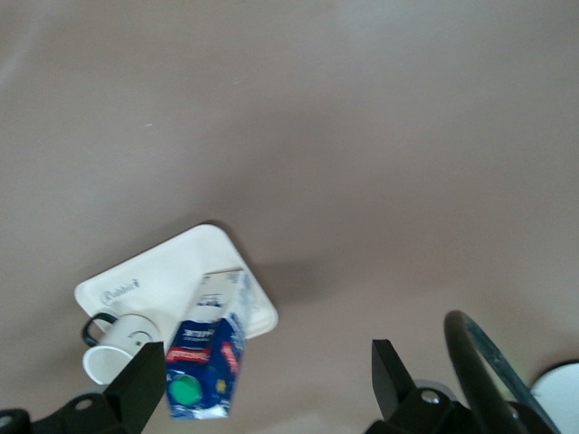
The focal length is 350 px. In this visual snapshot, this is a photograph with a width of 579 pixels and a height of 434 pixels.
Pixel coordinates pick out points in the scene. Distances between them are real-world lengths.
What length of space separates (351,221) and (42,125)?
1.539ft

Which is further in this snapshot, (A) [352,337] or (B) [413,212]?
(A) [352,337]

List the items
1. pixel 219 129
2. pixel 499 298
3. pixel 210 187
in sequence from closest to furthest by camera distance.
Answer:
pixel 219 129, pixel 210 187, pixel 499 298

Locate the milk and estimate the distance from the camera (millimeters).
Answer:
(206,363), 399 millimeters

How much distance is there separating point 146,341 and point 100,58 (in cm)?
43.6

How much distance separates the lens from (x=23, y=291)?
0.624m

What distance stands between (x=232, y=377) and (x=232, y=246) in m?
0.193

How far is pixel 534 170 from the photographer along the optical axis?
0.471 meters

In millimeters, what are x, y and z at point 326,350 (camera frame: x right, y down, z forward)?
(62, 237, 627)

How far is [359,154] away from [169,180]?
0.912 ft

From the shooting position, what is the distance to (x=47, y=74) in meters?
0.468

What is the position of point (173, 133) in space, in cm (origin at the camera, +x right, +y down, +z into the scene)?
(-16.5, -11.9, 48.8)

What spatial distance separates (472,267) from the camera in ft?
1.764

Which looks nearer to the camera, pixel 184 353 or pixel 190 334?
pixel 184 353

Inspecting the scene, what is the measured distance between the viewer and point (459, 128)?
45.8 cm

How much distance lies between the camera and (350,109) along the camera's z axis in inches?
18.06

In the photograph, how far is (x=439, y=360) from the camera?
61.7cm

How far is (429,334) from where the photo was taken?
59.5 cm
